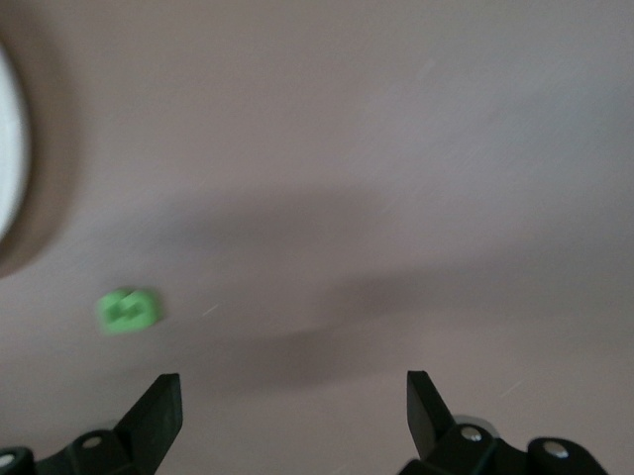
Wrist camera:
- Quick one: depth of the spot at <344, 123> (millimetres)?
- I'd say 211 millimetres.
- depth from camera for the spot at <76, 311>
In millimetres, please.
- I'd say 241 millimetres.
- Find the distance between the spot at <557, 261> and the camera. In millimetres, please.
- The depth is 212 millimetres.
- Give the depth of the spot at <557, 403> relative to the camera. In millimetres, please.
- Estimated at 223 millimetres.
